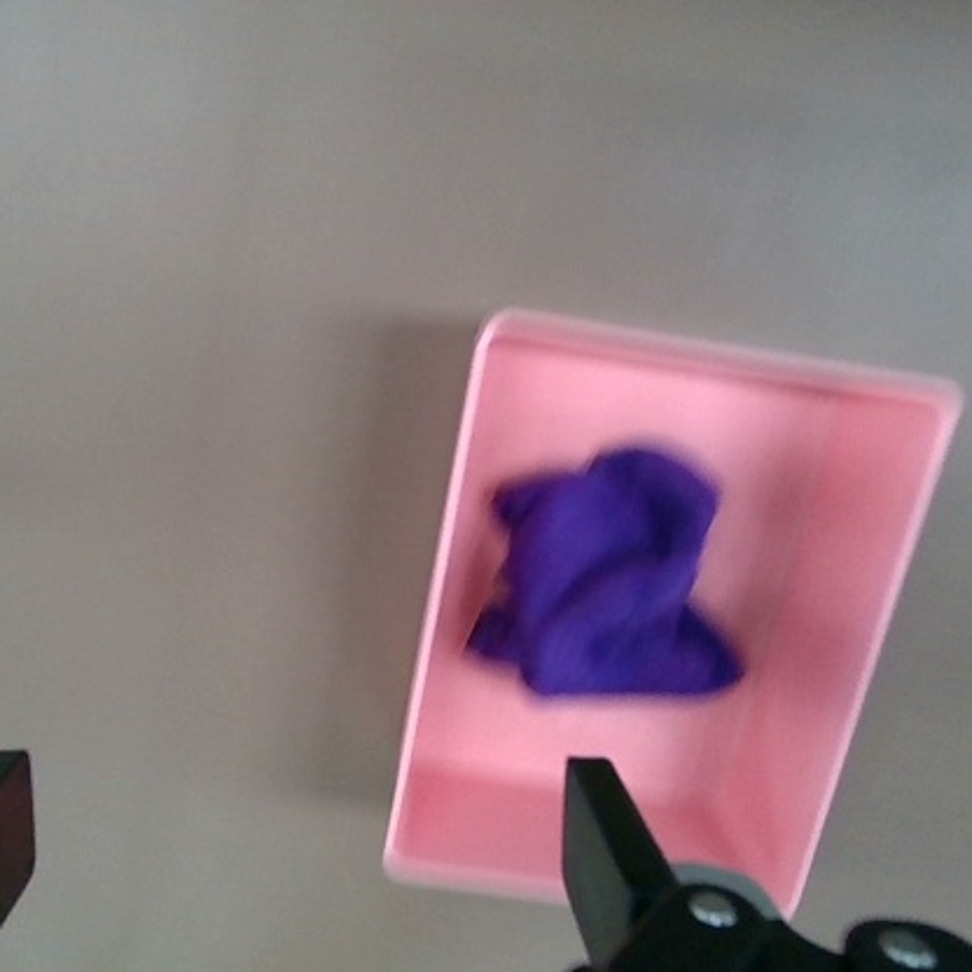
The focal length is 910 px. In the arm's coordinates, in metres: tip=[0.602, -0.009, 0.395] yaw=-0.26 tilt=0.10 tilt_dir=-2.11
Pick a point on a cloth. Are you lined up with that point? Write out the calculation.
Cloth: at (606, 573)
Where the gripper would land: (362, 405)
Offset right in the image ≈ 0.143 m
Offset up in the image ≈ -0.092 m
Image right, in the arm's axes = (cos(yaw), sin(yaw)) = (cos(-0.26), sin(-0.26)) = (0.966, -0.257)
Image up, in the arm's axes = (-sin(yaw), cos(yaw)) = (0.257, 0.966)
Move = offset right * image right + offset up * image up = 0.143 * (0.966, -0.257) + (-0.092) * (0.257, 0.966) = (0.114, -0.126) m
Goal = tip + move = (0.602, -0.009) + (0.114, -0.126) = (0.716, -0.135) m
Distance to move = sqrt(0.114^2 + (-0.126)^2) = 0.170 m
Lined up (within 0.02 m)? 0.170 >= 0.02, so no
